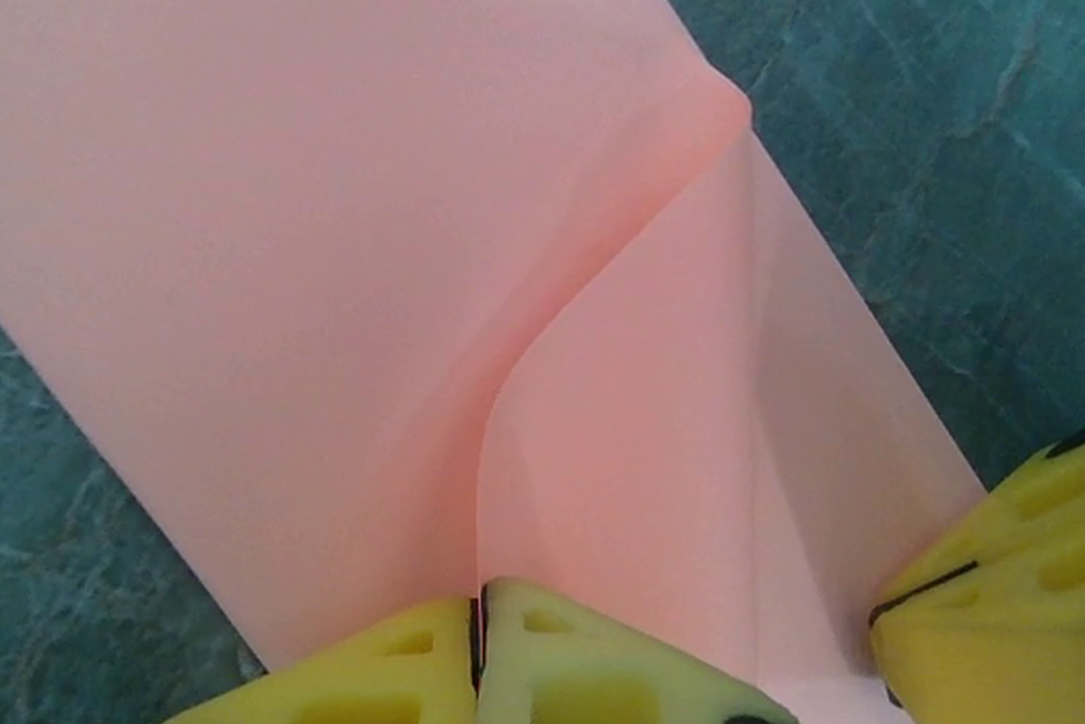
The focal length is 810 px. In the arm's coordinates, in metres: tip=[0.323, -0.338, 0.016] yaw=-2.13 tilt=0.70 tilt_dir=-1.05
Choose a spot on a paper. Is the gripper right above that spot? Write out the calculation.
Paper: at (349, 143)
Where the gripper would land: (484, 625)
Gap right in the image ≈ -0.017 m
Gap up in the image ≈ 0.058 m
Image right, in the arm's axes = (cos(yaw), sin(yaw)) = (cos(-2.13), sin(-2.13)) = (-0.531, -0.848)
Image up, in the arm's axes = (-sin(yaw), cos(yaw)) = (0.848, -0.531)
Move = gap right × image right + gap up × image up = -0.017 × (-0.531, -0.848) + 0.058 × (0.848, -0.531) = (0.058, -0.016) m
Goal = tip + move = (0.323, -0.338) + (0.058, -0.016) = (0.381, -0.354) m
Distance to move = √(0.058² + (-0.016)²) = 0.060 m
Lined up (within 0.02 m)? 0.060 ≥ 0.02, so no
